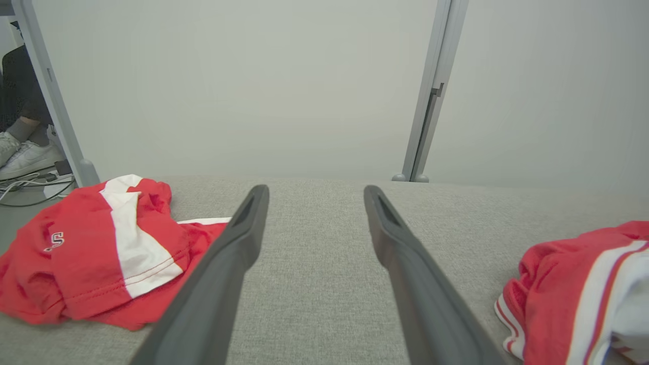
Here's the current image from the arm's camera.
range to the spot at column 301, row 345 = 18.2 cm
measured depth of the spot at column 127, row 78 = 62.2 cm
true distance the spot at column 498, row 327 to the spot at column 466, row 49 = 61.0 cm
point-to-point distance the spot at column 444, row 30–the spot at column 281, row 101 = 42.6 cm
